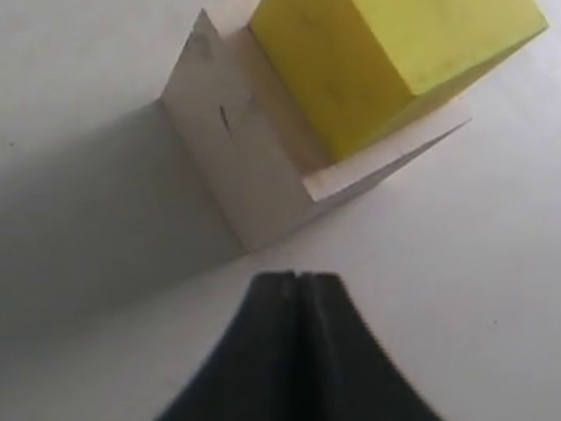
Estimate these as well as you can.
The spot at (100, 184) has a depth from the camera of 31.7 cm.
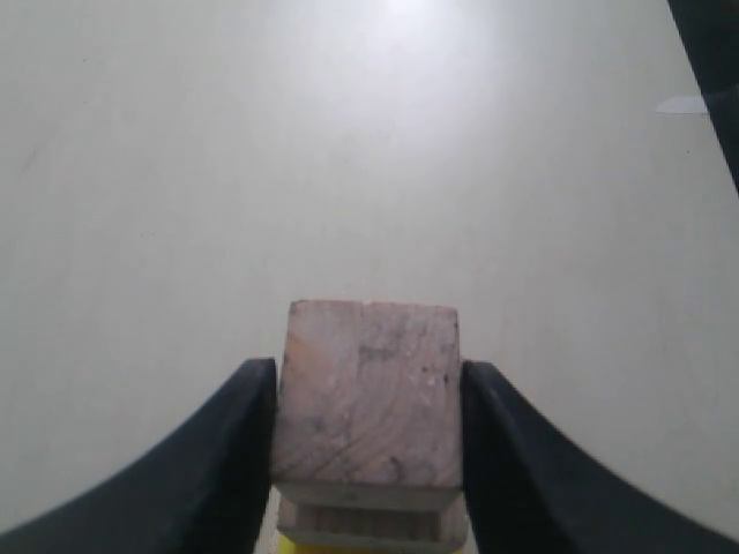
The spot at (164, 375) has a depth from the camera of 36.3 cm.
